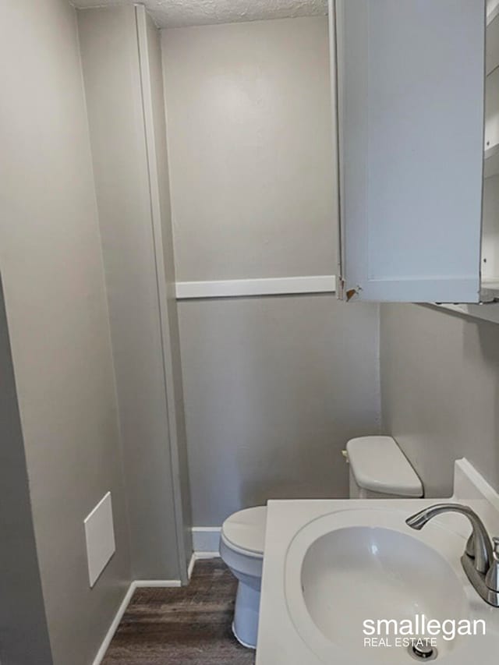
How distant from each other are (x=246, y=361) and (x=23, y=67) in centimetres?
136

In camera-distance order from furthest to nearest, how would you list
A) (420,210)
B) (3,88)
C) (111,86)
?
(111,86) → (3,88) → (420,210)

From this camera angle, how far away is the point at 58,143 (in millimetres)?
1449

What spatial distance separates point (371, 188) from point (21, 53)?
116 cm

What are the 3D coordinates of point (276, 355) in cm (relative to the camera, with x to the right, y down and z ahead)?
(13, 11, 201)

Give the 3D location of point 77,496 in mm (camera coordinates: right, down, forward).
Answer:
(-598, 569, 1476)

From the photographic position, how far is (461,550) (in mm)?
929

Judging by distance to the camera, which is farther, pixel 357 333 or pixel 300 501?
pixel 357 333

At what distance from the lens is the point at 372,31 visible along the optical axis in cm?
73

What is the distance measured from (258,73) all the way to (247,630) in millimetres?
2259

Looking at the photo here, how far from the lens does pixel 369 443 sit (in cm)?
173

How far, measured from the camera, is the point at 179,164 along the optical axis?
1.90m

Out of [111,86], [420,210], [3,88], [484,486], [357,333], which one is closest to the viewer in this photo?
[420,210]

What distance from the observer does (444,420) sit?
1.22 metres

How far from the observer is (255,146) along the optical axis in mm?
1866

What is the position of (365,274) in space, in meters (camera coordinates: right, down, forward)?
(0.22, -0.11, 0.80)

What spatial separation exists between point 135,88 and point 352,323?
4.39 feet

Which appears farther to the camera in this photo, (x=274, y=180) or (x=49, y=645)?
(x=274, y=180)

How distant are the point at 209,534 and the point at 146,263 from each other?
4.52 feet

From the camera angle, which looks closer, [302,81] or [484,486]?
[484,486]

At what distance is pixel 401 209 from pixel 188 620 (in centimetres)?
180

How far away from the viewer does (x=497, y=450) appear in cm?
92

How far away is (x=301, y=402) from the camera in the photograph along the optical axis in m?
2.03
